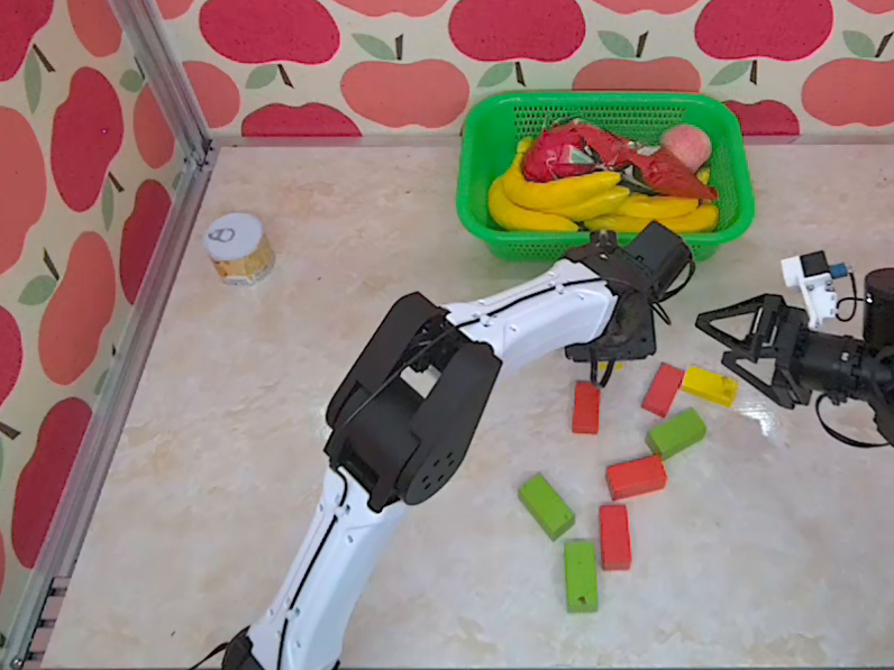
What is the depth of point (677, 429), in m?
0.93
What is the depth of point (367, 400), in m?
0.59
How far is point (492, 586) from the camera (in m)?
0.84
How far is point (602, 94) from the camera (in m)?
1.16
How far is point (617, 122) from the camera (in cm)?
118.3
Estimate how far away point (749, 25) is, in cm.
112.3
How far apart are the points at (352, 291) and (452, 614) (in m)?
0.42
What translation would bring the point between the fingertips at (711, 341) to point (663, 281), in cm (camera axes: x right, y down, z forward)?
-5.5, -6.6, -3.0
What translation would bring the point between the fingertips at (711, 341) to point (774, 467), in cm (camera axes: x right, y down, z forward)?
8.1, 14.9, 5.5
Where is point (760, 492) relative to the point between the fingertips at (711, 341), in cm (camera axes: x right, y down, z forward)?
6.2, 17.1, 3.9
